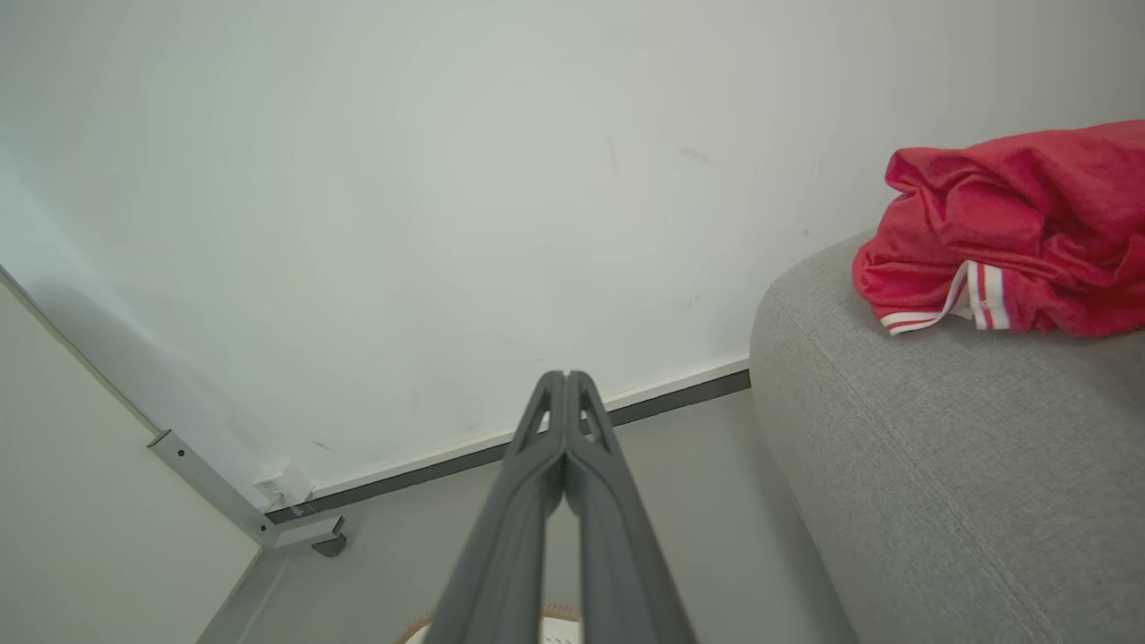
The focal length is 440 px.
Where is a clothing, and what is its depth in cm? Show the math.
Pixel: (1007, 244)
Edges: (998, 139), (998, 328)
Size in pixels = 328 - 139 = 189 px
Physical size ≈ 10.3 cm
Depth = focal length · physical size / size in pixels = 440 · 10.3 / 189 = 24.0 cm
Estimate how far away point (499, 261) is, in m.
0.70
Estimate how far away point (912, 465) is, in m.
0.24
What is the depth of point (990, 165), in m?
0.22
